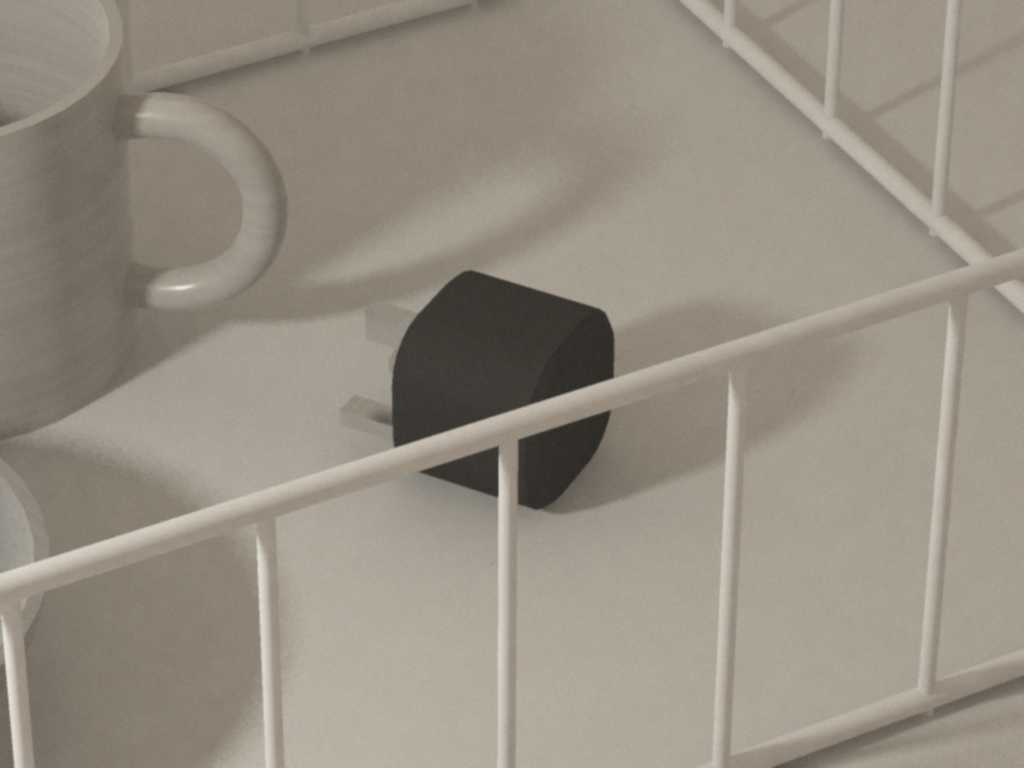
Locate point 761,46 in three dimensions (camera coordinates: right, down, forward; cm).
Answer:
(6.3, -8.5, 104.3)

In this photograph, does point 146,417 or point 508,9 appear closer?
point 146,417

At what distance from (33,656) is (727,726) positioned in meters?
0.15

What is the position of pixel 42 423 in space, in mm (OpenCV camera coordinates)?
(-103, 9, 913)

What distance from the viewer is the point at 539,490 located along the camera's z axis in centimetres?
87.9

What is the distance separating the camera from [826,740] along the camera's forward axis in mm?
825

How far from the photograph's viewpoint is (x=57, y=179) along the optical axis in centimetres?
88.1

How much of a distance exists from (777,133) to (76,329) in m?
0.20

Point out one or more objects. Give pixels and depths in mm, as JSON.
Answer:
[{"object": "plug", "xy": [488, 374], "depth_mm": 870}]

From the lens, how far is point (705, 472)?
2.958 feet

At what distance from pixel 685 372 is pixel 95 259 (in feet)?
0.65

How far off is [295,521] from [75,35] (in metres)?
0.12

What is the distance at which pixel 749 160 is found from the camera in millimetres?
1001

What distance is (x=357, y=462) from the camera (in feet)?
2.38

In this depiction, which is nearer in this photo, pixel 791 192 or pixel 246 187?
pixel 246 187

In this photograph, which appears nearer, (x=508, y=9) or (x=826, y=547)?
(x=826, y=547)

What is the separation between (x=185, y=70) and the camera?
1.02 metres

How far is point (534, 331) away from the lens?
2.872ft
